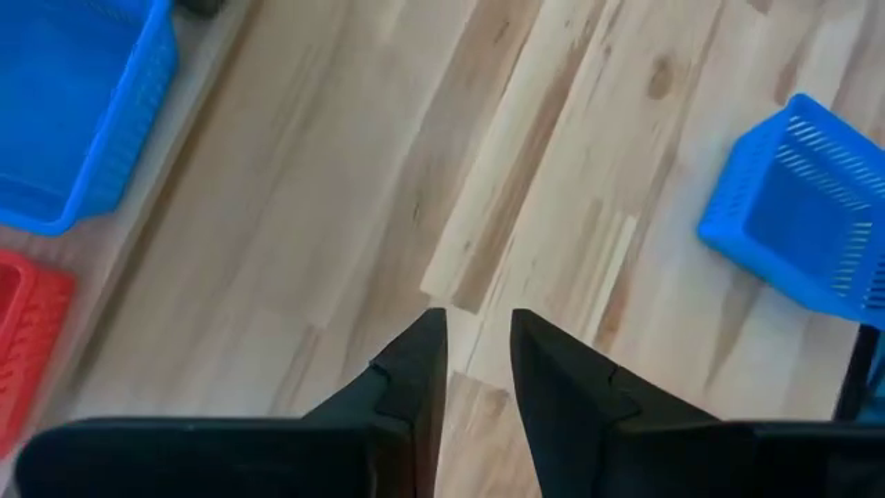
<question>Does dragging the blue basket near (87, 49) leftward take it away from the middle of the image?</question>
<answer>Yes.</answer>
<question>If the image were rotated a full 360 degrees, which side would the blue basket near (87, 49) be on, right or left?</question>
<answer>Left.</answer>
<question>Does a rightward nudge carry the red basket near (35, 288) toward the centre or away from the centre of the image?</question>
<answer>Toward the centre.</answer>
